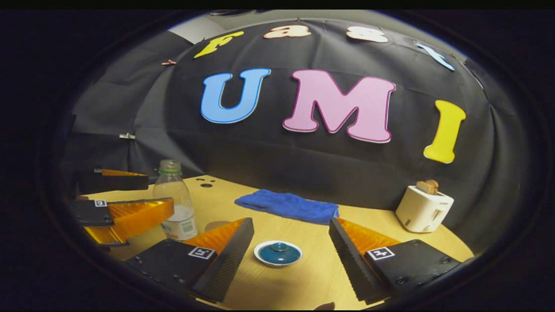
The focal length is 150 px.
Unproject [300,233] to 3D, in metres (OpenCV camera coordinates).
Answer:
(0.052, 0.217, 0.319)

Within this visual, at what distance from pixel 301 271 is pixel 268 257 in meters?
0.07

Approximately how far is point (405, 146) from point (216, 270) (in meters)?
0.59

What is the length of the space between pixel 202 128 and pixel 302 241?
2.162ft

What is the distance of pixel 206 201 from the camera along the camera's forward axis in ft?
1.42

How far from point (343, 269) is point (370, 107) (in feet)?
1.73

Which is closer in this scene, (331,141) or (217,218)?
(217,218)

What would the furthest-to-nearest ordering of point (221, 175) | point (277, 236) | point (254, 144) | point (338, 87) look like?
point (221, 175), point (254, 144), point (338, 87), point (277, 236)

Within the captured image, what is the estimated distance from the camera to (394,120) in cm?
37.3

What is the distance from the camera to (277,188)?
0.58 m

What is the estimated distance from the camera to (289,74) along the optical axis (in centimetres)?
48.0

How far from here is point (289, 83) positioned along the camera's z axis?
0.49 metres

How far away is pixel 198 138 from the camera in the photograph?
25.14 inches

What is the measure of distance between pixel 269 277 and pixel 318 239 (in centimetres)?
17.5

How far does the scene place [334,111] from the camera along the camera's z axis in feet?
1.48

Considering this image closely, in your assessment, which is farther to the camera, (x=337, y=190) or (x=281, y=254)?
(x=337, y=190)

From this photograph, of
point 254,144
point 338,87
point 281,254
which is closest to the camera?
point 281,254

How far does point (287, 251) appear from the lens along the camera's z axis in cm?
21.2

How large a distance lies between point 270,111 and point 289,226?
0.44 m

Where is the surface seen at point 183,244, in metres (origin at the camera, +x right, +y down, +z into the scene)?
(-0.069, 0.065, 0.066)

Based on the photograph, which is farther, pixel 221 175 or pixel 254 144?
pixel 221 175

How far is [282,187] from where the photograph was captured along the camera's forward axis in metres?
0.57

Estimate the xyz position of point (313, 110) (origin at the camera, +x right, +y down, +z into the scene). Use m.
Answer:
(0.117, -0.180, 0.475)
